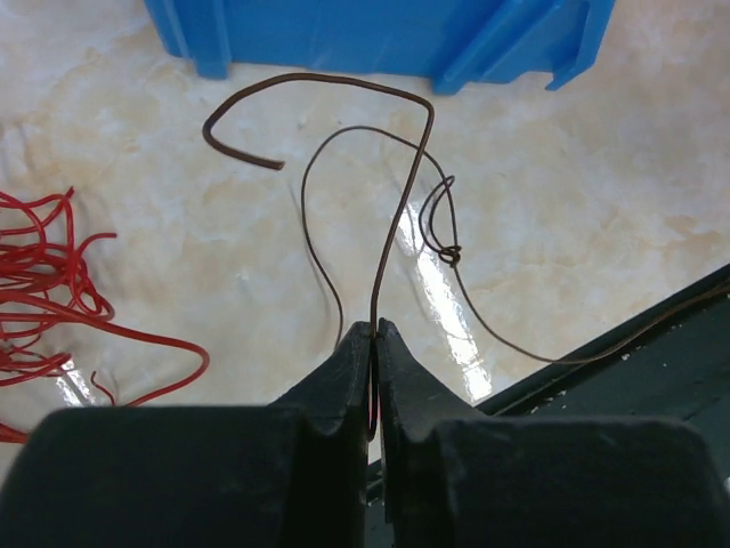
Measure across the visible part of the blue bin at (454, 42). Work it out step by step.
True size ~ 22.3 cm
Opposite edges: (165, 47), (599, 47)
Size in the image = 599 - 165 = 434 px
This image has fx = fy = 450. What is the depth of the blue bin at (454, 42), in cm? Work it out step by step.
Distance = focal length * true size / size in the image = 450 * 22.3 / 434 = 23.1 cm
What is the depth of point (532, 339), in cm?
28.8
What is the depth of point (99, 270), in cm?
23.0
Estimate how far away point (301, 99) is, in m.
0.258
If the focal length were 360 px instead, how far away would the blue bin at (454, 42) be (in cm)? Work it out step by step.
Distance = focal length * true size / size in the image = 360 * 22.3 / 434 = 18.5 cm
